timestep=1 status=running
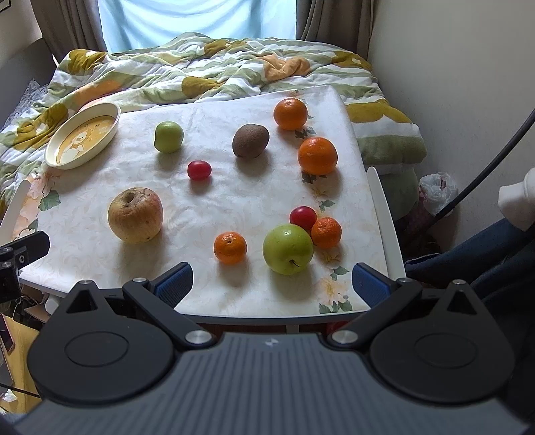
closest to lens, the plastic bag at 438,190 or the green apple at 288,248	The green apple
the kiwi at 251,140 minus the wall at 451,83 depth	-0.24 meters
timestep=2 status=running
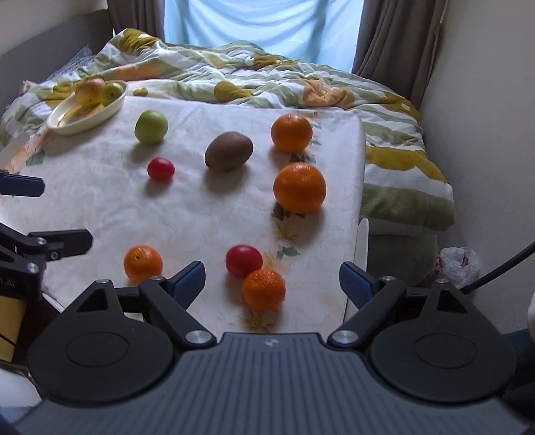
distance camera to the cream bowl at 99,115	0.34 meters
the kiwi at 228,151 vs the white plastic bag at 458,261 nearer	The kiwi
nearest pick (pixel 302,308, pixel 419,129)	Pixel 302,308
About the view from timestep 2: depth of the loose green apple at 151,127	0.31 meters
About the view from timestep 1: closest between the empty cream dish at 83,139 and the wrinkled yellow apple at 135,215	The wrinkled yellow apple
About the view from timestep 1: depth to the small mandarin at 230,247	0.26 meters
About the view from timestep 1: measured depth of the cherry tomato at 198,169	0.33 meters
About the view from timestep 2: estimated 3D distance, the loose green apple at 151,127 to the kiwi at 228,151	0.13 meters
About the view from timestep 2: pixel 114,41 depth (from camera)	0.90 meters
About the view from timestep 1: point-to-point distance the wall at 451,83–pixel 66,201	1.06 meters
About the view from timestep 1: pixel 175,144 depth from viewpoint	0.36 meters
